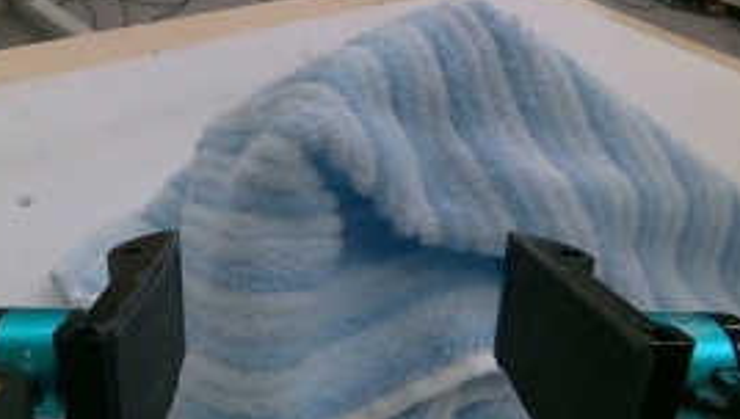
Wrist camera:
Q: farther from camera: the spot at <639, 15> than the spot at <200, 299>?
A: Yes.
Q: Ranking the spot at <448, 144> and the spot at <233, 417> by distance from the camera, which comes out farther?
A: The spot at <448, 144>.
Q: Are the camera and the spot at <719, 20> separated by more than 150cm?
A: Yes.
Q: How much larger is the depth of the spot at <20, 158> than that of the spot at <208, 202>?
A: 8.9cm.
